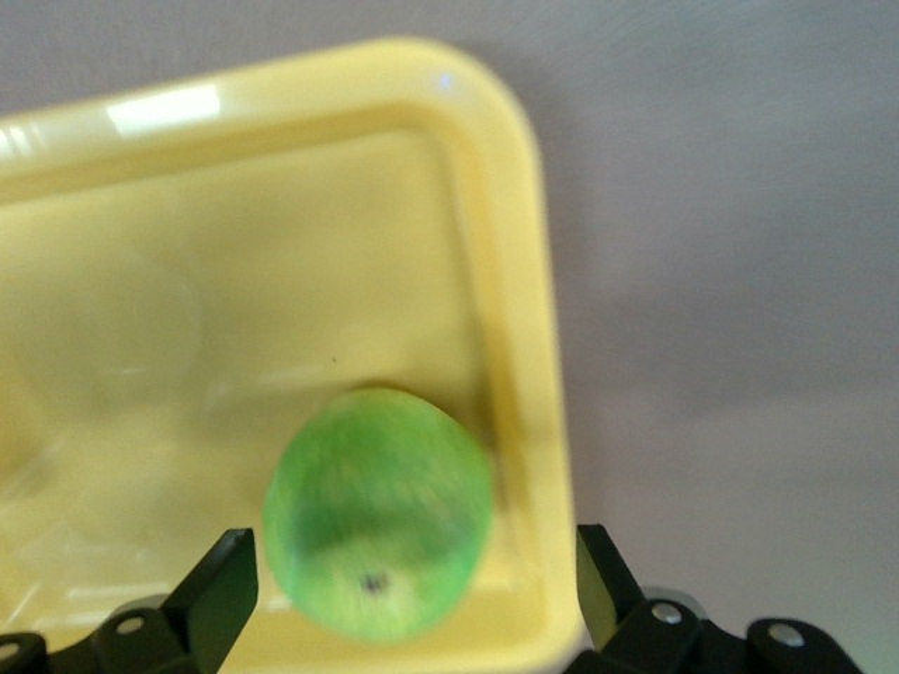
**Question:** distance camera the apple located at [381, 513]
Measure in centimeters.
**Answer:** 16.6 cm from the camera.

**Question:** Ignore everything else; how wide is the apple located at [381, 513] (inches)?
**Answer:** That'd be about 2.9 in.

